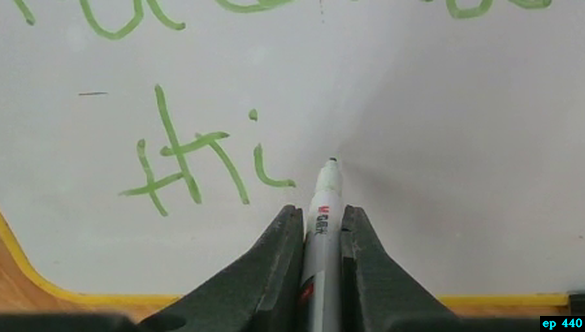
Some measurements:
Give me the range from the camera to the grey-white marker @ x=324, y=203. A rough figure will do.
15 cm

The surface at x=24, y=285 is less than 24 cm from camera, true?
No

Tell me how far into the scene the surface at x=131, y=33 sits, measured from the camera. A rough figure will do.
19 cm

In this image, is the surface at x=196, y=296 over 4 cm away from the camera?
Yes

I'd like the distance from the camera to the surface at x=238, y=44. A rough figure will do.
18 cm

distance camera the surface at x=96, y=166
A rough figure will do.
22 cm

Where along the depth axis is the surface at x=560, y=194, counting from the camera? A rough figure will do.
19 cm

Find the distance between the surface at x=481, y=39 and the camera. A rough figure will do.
16 cm

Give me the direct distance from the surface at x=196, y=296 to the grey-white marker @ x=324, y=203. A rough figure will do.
6 cm

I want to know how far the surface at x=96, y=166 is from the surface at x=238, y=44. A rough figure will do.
8 cm

